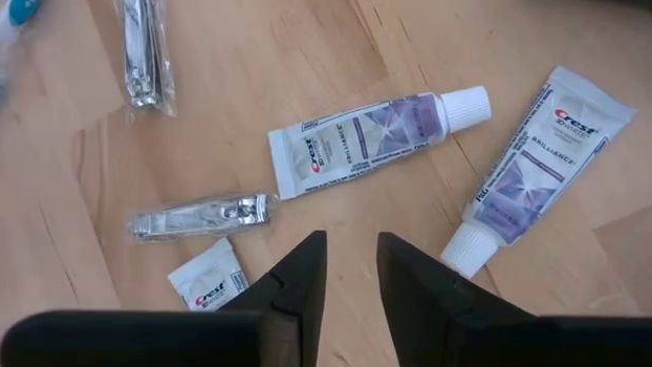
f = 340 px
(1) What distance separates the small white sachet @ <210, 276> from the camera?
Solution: It's roughly 168 millimeters from the lens.
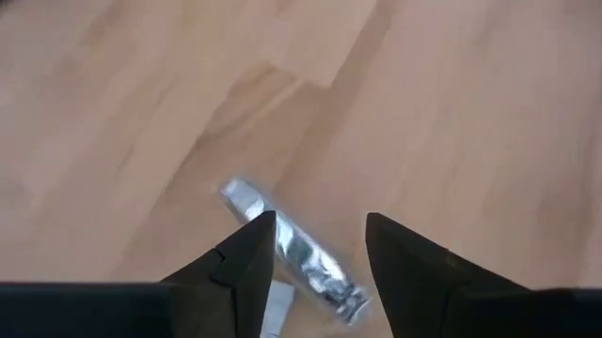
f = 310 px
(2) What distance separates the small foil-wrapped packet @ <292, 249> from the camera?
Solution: It's roughly 127 millimeters from the lens.
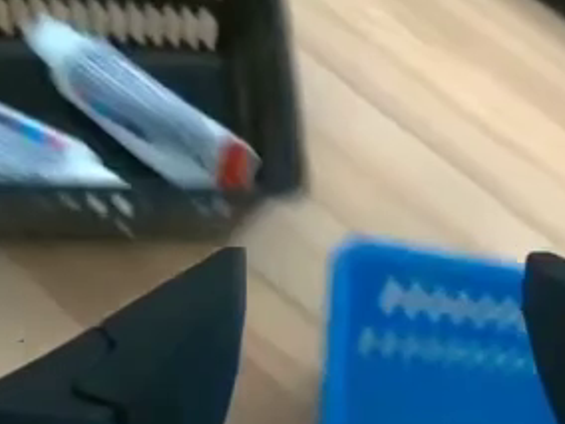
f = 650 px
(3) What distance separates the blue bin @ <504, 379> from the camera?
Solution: It's roughly 211 millimeters from the lens.
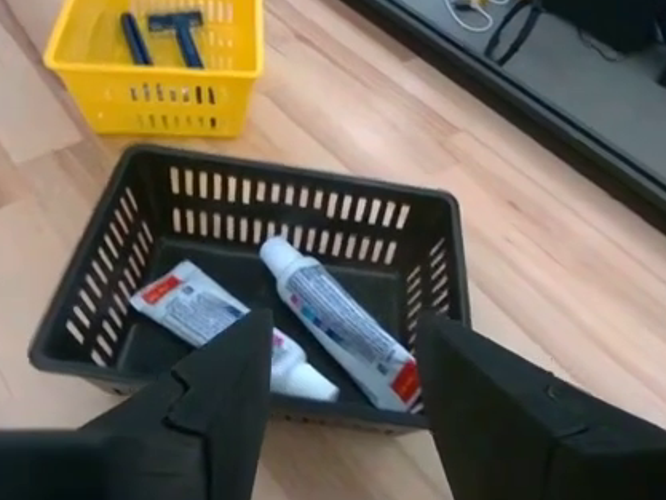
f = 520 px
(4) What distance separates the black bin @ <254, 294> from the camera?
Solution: It's roughly 256 millimeters from the lens.
